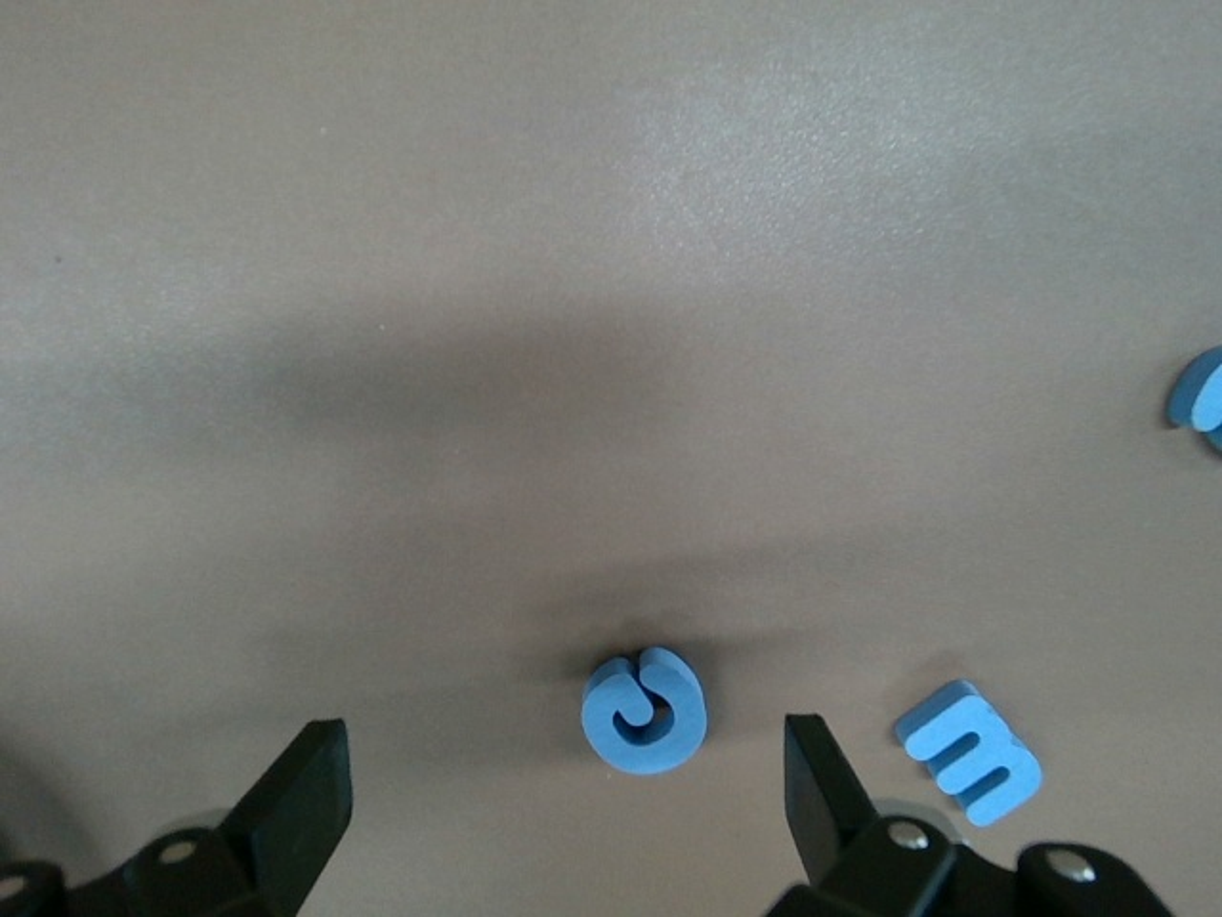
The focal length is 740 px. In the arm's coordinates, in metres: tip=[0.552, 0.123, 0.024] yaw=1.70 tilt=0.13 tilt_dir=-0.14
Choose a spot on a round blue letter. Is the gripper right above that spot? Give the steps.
Round blue letter: pixel (646, 711)
Where the gripper would land: (577, 658)
Gap right in the image ~ 0.019 m
Gap up in the image ~ -0.011 m
Image right, in the arm's axes = (cos(yaw), sin(yaw)) = (cos(1.70), sin(1.70)) = (-0.129, 0.992)
Image up, in the arm's axes = (-sin(yaw), cos(yaw)) = (-0.992, -0.129)
Move = gap right * image right + gap up * image up = 0.019 * (-0.129, 0.992) + (-0.011) * (-0.992, -0.129) = (0.008, 0.020) m
New position = tip + move = (0.552, 0.123) + (0.008, 0.020) = (0.560, 0.143) m
Distance to move = sqrt(0.008**2 + 0.020**2) = 0.022 m
Lined up (within 0.02 m)? 0.022 >= 0.02, so no
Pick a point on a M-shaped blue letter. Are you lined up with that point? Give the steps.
M-shaped blue letter: pixel (970, 751)
Where the gripper would land: (577, 658)
Gap right in the image ~ 0.104 m
Gap up in the image ~ -0.024 m
Image right, in the arm's axes = (cos(yaw), sin(yaw)) = (cos(1.70), sin(1.70)) = (-0.129, 0.992)
Image up, in the arm's axes = (-sin(yaw), cos(yaw)) = (-0.992, -0.129)
Move = gap right * image right + gap up * image up = 0.104 * (-0.129, 0.992) + (-0.024) * (-0.992, -0.129) = (0.010, 0.106) m
New position = tip + move = (0.552, 0.123) + (0.010, 0.106) = (0.562, 0.229) m
Distance to move = sqrt(0.010**2 + 0.106**2) = 0.106 m
Lined up (within 0.02 m)? 0.106 >= 0.02, so no
